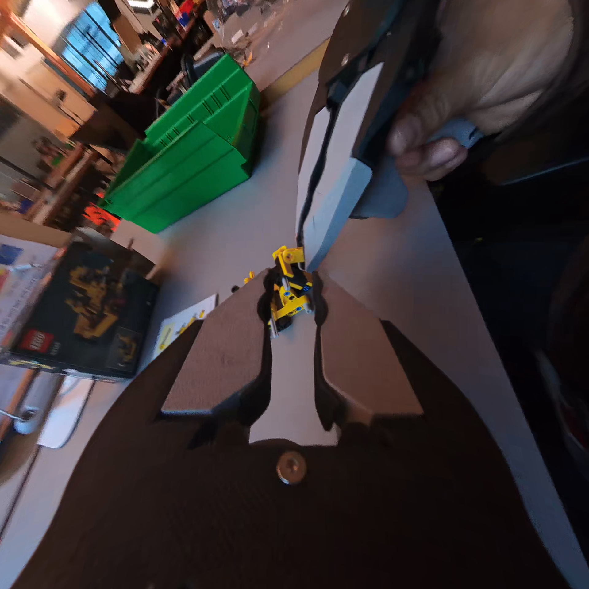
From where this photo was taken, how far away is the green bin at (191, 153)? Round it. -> 35 centimetres
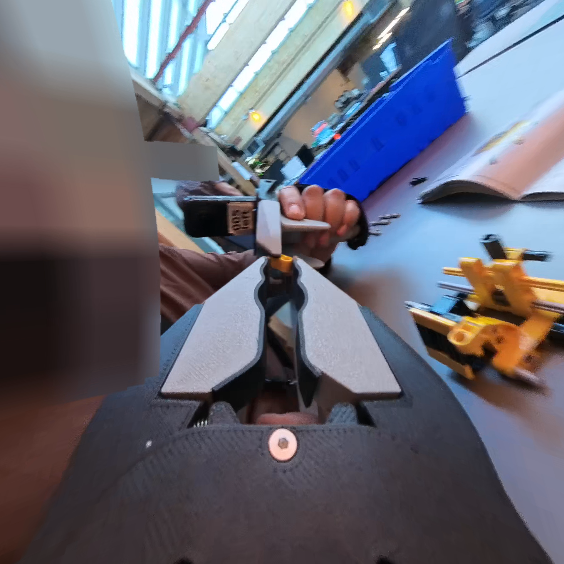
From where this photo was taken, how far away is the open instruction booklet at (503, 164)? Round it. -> 19 centimetres
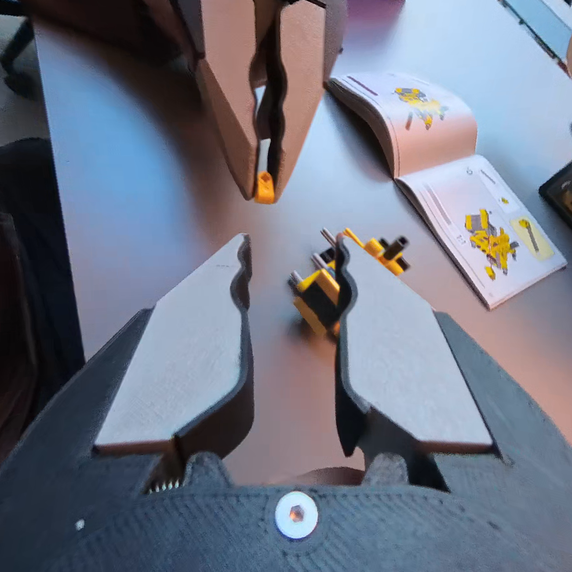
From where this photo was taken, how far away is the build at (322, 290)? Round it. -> 18 centimetres
